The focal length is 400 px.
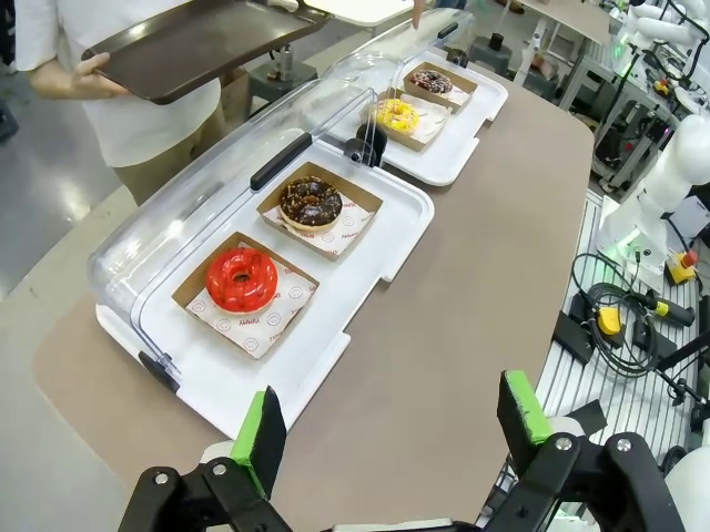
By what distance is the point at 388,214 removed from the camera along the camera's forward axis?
616 mm

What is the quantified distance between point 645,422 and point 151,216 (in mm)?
933

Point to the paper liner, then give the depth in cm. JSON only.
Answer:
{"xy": [282, 305], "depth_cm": 51.1}

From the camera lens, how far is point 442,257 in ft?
1.964

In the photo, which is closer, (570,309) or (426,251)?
(426,251)

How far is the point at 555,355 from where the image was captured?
698 mm

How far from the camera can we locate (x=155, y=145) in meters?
0.712

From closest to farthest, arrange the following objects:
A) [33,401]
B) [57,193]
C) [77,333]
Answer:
[77,333] → [33,401] → [57,193]

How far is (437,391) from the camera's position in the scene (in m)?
0.488

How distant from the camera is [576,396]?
0.657 meters

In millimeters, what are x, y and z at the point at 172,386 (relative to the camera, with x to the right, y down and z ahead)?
(-202, 128, 403)

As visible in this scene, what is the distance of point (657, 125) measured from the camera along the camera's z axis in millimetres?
1641

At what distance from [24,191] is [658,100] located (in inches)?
136.67

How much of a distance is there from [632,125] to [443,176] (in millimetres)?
2346

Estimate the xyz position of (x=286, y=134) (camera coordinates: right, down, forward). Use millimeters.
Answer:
(-76, -154, 434)

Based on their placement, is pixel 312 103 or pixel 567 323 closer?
pixel 312 103

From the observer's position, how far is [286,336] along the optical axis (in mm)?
492

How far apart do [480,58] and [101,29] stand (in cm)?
237.8
